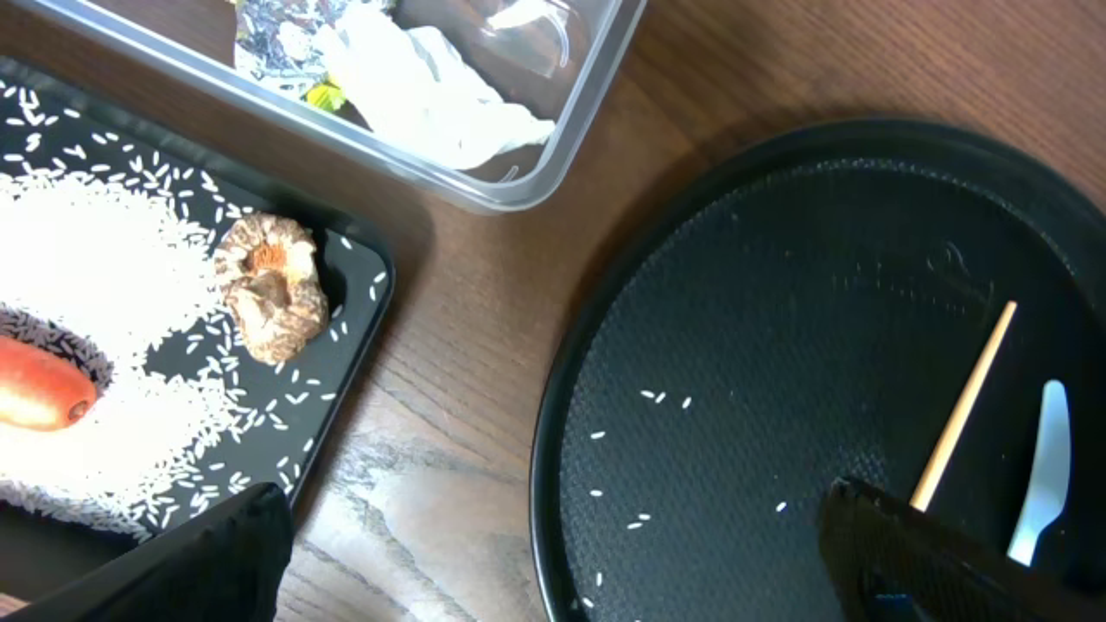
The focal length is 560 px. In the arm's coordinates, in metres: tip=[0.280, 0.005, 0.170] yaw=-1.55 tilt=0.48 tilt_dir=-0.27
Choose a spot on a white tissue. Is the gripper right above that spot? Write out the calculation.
White tissue: pixel (436, 113)
Spot straight below the gripper: (501, 382)
Offset right in the image ~ -0.030 m
Offset up in the image ~ 0.122 m
Image right, in the arm's axes = (cos(yaw), sin(yaw)) = (cos(-1.55), sin(-1.55)) = (0.021, -1.000)
Image up, in the arm's axes = (-sin(yaw), cos(yaw)) = (1.000, 0.021)
Move = offset right * image right + offset up * image up = -0.030 * (0.021, -1.000) + 0.122 * (1.000, 0.021) = (0.121, 0.033) m
Target = tip + move = (0.280, 0.005) + (0.121, 0.033) = (0.401, 0.038) m
Length of the move = sqrt(0.121**2 + 0.033**2) = 0.125 m
Lined up (within 0.02 m)? 0.125 >= 0.02, so no
